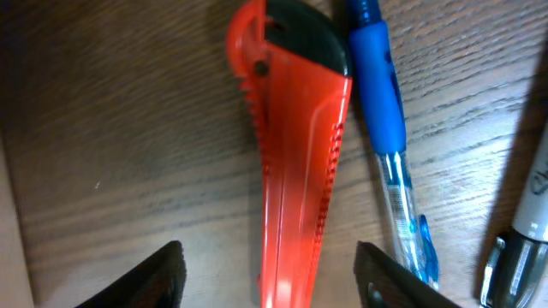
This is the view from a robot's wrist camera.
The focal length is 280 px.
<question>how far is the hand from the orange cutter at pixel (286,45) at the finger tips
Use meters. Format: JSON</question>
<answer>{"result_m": 0.067}</answer>
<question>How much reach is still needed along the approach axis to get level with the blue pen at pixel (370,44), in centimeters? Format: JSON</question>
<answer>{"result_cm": 1.6}</answer>
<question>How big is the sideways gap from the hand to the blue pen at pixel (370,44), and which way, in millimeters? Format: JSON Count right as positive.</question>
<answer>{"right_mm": 29}</answer>
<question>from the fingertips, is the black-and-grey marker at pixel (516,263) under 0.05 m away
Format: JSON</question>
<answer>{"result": false}</answer>
